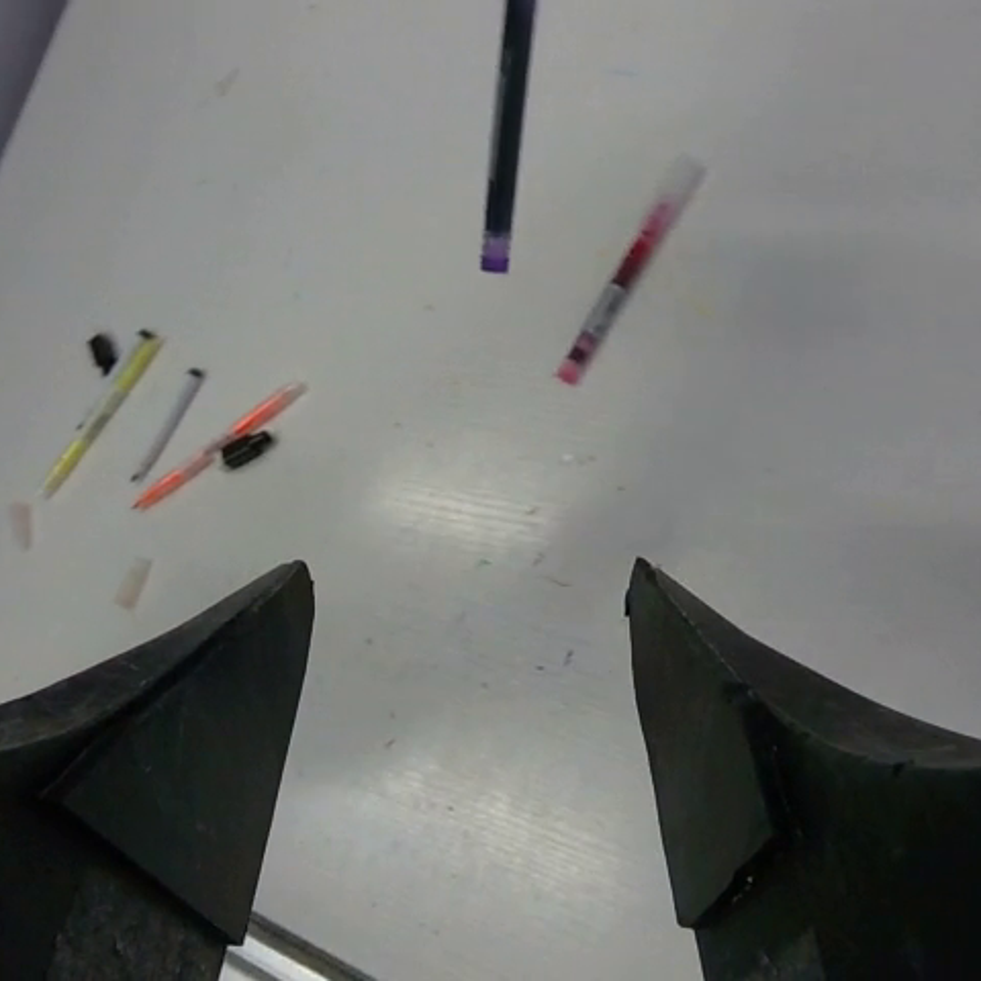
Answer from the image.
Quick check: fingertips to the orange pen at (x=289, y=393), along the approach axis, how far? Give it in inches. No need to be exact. Still 12 inches.
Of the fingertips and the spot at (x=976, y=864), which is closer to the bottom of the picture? The spot at (x=976, y=864) is closer to the bottom edge than the fingertips.
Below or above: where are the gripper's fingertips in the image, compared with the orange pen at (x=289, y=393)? The gripper's fingertips appear below the orange pen at (x=289, y=393) in the image.
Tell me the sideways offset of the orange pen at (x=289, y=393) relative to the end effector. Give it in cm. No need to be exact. Just about 13 centimetres left.
